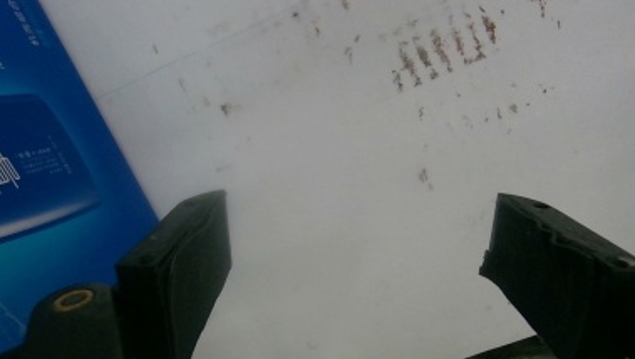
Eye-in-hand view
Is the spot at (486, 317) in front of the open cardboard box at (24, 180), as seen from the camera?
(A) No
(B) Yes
(A) No
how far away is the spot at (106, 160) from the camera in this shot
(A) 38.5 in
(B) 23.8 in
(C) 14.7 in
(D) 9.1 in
(D) 9.1 in
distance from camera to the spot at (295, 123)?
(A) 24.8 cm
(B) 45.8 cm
(A) 24.8 cm
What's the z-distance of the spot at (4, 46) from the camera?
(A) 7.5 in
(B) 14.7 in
(A) 7.5 in
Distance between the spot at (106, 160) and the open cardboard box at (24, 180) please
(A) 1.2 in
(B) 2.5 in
(B) 2.5 in
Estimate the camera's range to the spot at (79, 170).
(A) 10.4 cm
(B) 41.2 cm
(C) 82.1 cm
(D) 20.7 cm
(D) 20.7 cm
